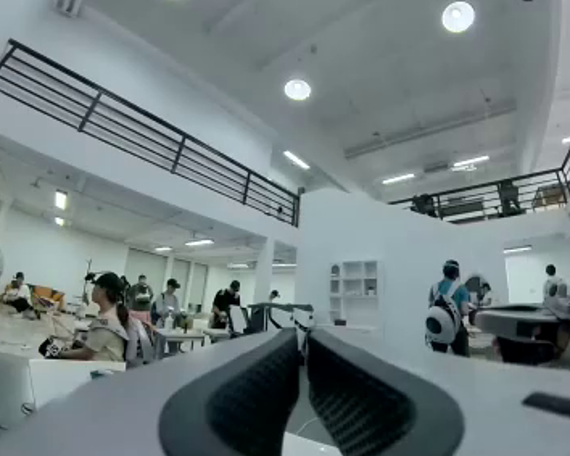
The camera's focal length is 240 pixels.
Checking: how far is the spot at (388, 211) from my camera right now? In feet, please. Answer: Maybe 14.1 feet.
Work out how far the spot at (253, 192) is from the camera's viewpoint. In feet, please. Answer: 16.4 feet or so.
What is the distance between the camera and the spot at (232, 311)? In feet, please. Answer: 11.7 feet.
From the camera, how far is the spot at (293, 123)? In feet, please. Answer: 19.6 feet from the camera.
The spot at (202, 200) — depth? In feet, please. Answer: Maybe 12.9 feet.
